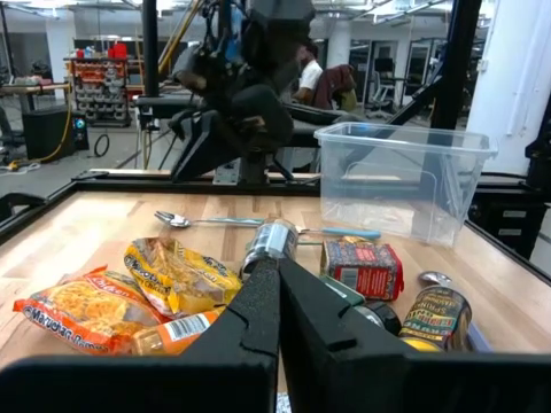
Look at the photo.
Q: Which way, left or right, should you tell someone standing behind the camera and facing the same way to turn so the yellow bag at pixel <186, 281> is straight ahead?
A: left
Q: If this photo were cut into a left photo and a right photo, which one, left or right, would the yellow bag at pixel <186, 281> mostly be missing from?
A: right
